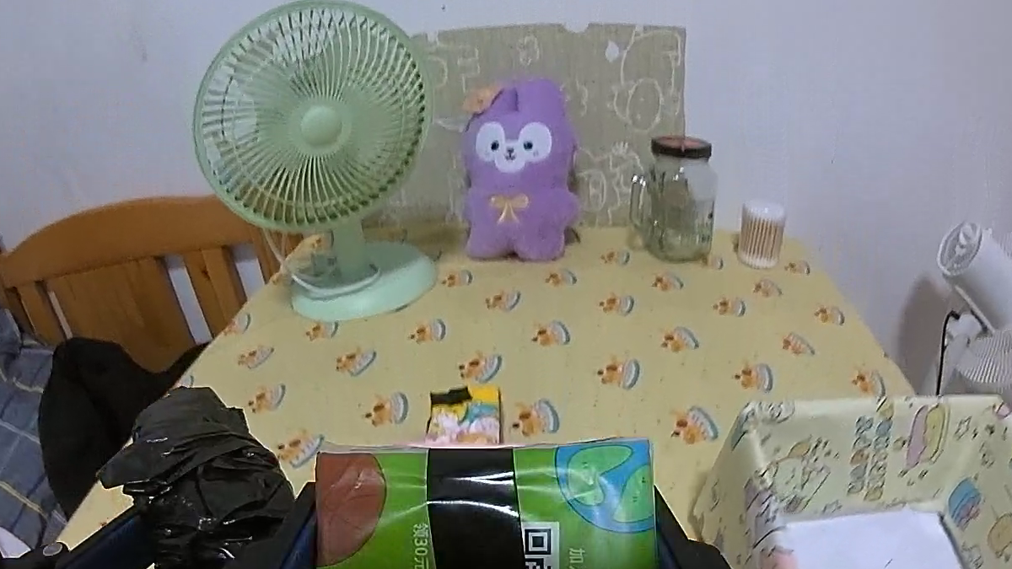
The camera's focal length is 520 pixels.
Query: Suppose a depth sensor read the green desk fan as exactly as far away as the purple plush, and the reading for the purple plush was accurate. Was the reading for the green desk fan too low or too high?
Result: Too high.
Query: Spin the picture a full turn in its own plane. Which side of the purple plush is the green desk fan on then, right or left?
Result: Left.
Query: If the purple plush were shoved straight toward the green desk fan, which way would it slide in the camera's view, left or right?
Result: Left.
